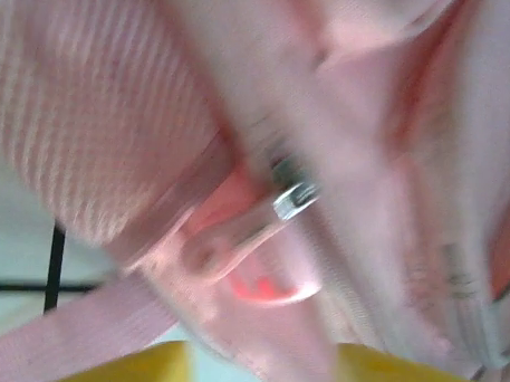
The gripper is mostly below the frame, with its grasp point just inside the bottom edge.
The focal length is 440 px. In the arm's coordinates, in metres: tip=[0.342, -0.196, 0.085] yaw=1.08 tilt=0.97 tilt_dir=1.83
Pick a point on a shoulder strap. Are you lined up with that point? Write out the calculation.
Shoulder strap: at (11, 362)
Where the gripper would land, going straight down: (91, 328)
Offset right in the picture ≈ -0.023 m
Offset up in the picture ≈ -0.008 m
Picture right, in the arm's axes = (cos(yaw), sin(yaw)) = (cos(1.08), sin(1.08)) = (0.471, 0.882)
Picture up, in the arm's axes = (-sin(yaw), cos(yaw)) = (-0.882, 0.471)
Move = offset right * picture right + offset up * picture up = -0.023 * (0.471, 0.882) + (-0.008) * (-0.882, 0.471) = (-0.004, -0.024) m
Goal = tip + move = (0.342, -0.196) + (-0.004, -0.024) = (0.338, -0.220) m
Length of the move = sqrt((-0.004)^2 + (-0.024)^2) = 0.024 m
Lined up (within 0.02 m)? 0.024 >= 0.02, so no
